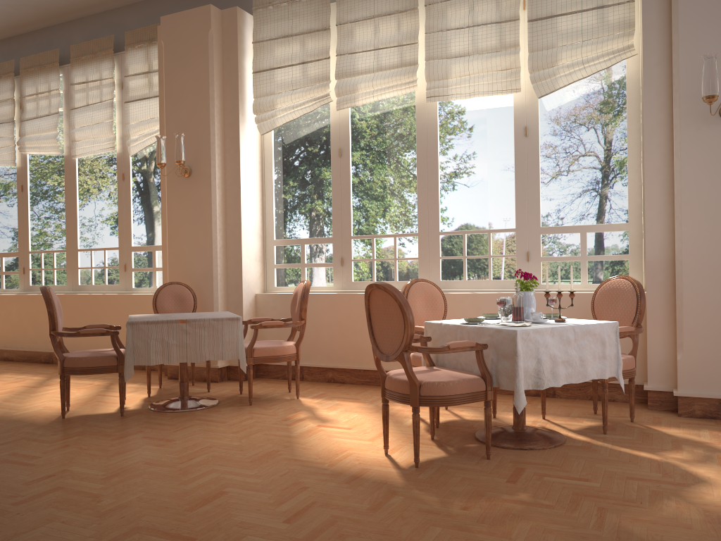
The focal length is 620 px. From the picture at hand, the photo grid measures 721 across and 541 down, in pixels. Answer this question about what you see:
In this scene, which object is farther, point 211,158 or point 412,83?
point 211,158

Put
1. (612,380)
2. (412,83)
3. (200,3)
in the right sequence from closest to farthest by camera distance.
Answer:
(612,380) → (412,83) → (200,3)

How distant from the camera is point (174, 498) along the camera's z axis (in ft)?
9.00

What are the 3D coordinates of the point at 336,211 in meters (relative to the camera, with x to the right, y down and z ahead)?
(-0.22, -0.61, 5.71)

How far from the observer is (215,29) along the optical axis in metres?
5.74

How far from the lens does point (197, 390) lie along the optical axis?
210 inches

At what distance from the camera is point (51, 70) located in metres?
7.27

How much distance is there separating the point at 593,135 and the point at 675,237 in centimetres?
110

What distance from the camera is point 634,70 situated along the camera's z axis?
462 cm

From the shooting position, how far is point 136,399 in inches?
196

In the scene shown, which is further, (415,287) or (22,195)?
(22,195)

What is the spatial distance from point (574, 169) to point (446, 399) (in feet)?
8.43

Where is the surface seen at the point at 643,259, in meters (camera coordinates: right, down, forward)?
(2.09, -0.14, 4.61)

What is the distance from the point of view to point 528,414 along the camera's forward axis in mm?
4223

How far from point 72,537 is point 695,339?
3698 millimetres

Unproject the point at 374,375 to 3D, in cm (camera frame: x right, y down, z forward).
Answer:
(12, 84, 540)

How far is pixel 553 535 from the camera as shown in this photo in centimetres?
229

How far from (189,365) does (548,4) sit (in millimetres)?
4315

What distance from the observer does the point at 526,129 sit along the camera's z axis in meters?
4.95

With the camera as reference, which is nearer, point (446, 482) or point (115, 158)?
point (446, 482)

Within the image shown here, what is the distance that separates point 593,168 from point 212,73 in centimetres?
343

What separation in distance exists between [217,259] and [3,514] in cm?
334

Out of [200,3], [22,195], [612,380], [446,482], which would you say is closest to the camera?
[446,482]
